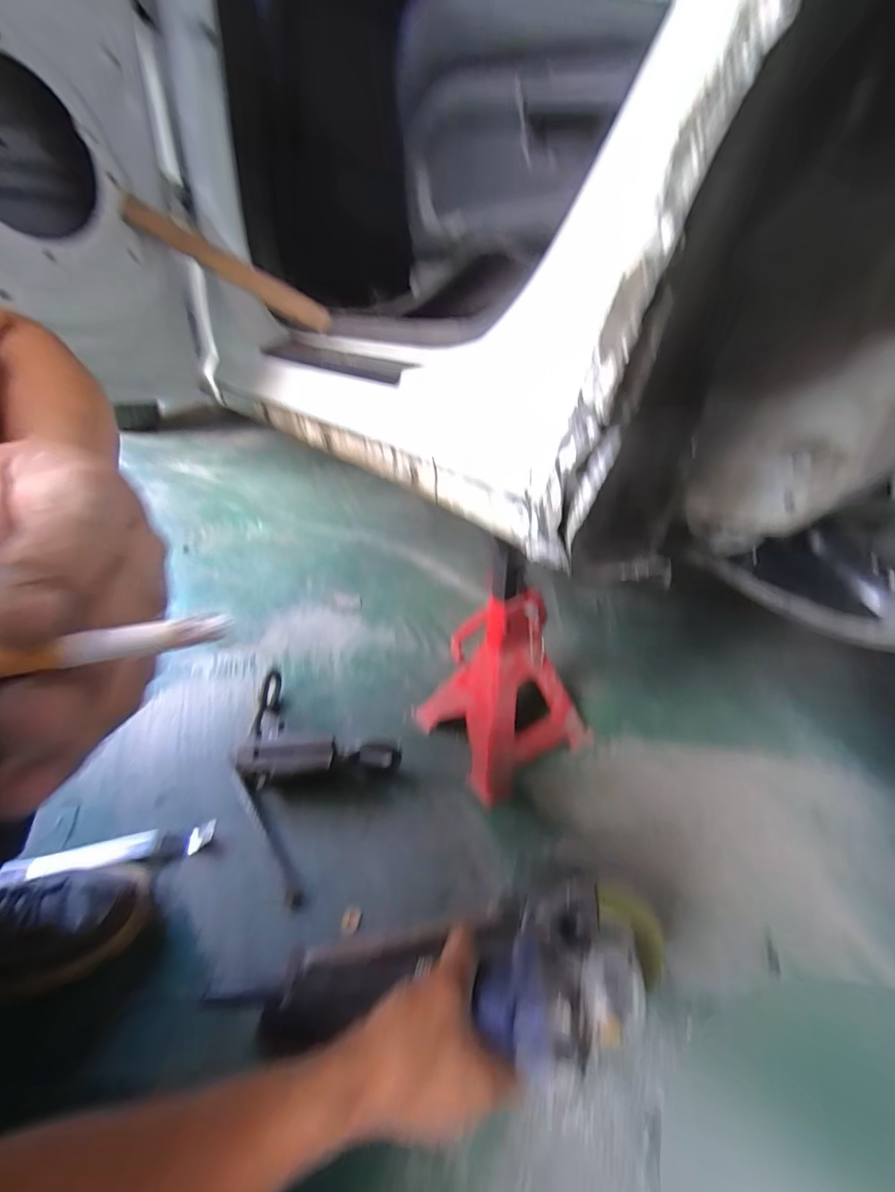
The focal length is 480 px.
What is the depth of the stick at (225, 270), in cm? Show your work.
Endpoints: (120, 204), (329, 327)
Actual size ≈ 32.8 cm
Apparent size = √((329 - 120)² + (327 - 204)²) = 243 px
Distance from the camera = focal length × actual size / apparent size = 480 × 32.8 / 243 = 64.8 cm
